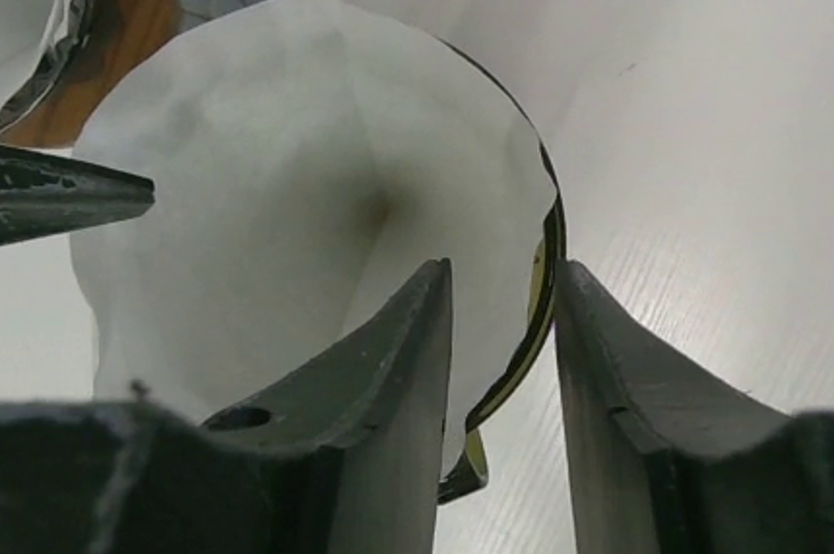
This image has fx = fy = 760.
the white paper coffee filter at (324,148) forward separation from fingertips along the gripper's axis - 0.057 metres
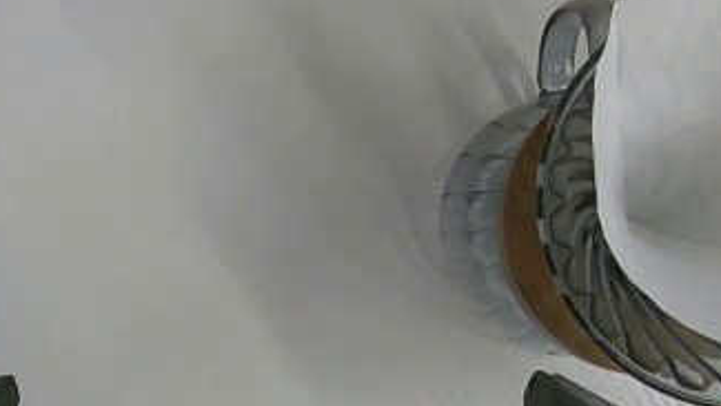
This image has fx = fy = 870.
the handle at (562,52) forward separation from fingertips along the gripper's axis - 0.231 metres
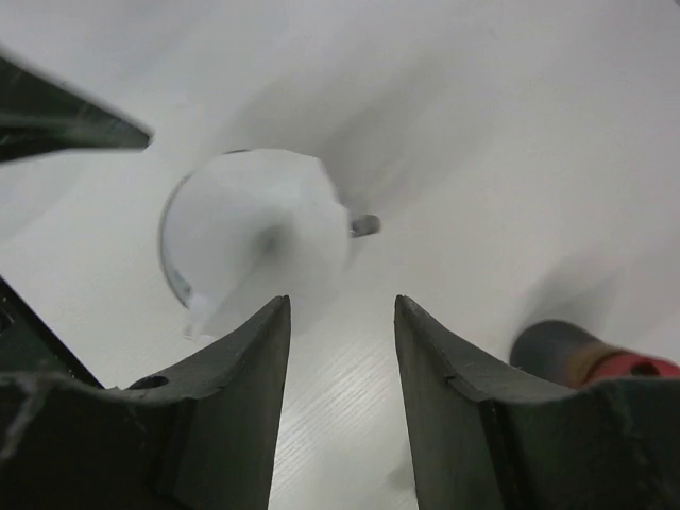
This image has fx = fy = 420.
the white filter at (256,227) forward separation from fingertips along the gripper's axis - 0.115 metres
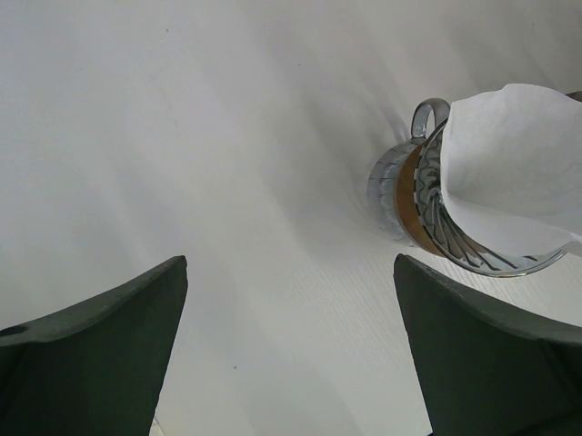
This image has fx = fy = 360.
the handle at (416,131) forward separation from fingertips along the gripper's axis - 0.220 metres
